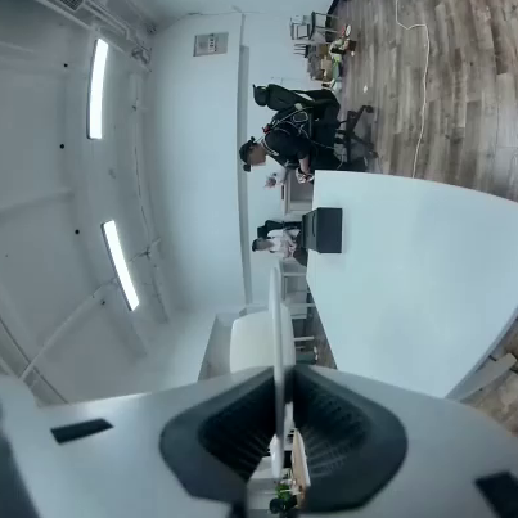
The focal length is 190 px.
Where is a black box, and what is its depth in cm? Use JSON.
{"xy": [324, 223], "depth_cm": 53.5}
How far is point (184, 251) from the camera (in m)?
3.212
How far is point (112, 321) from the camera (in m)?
2.189
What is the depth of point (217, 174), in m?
2.732
